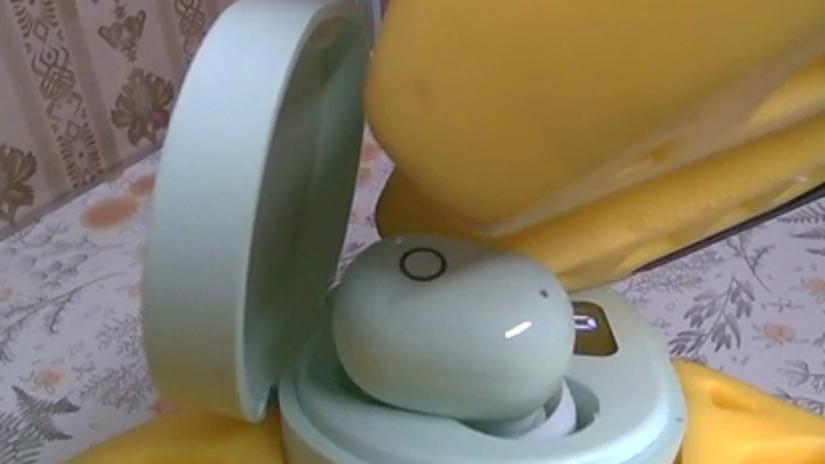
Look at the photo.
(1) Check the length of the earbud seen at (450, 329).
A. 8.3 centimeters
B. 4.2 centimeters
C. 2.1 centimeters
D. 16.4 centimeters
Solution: C. 2.1 centimeters
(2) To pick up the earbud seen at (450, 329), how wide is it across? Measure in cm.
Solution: 1.5 centimeters
